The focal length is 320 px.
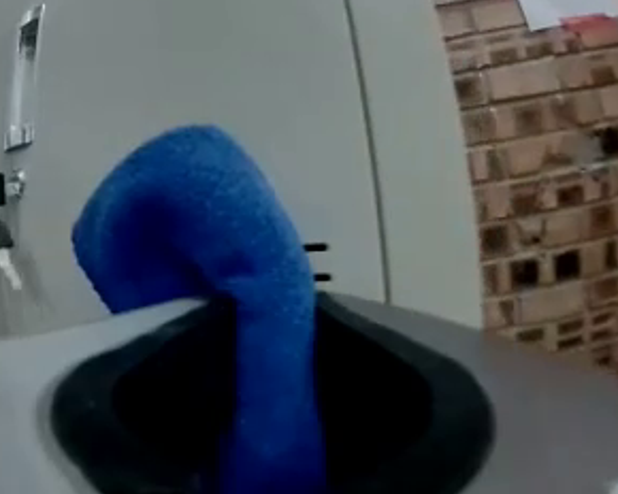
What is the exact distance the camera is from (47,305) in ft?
0.601

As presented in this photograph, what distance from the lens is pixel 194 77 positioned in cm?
12.4

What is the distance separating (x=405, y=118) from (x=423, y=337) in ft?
0.240

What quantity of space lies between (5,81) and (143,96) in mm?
167

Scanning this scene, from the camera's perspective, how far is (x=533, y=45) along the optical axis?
34.2cm

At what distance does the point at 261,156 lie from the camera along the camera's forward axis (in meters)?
0.127

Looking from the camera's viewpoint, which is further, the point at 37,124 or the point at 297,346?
the point at 37,124

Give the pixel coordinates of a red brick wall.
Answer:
[595, 124]

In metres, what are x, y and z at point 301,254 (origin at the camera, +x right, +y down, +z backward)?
(-0.002, 0.002, -0.106)

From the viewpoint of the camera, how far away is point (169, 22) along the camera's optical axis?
0.398 ft

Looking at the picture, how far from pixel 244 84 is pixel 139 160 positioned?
2.15 inches

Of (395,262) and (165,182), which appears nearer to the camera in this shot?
(165,182)

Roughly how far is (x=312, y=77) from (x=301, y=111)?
0.047ft

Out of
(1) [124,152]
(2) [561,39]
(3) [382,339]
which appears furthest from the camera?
(2) [561,39]

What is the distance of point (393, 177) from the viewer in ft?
0.377

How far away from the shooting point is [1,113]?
0.172 meters

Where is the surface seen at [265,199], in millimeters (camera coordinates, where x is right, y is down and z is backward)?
(-14, -15, -102)

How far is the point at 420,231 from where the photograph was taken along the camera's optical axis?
0.117 metres
